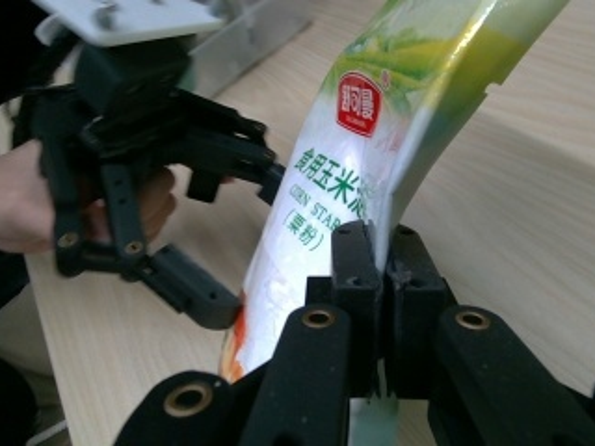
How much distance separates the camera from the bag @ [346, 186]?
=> 11.8 cm
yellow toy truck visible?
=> no
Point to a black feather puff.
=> no black feather puff in this image
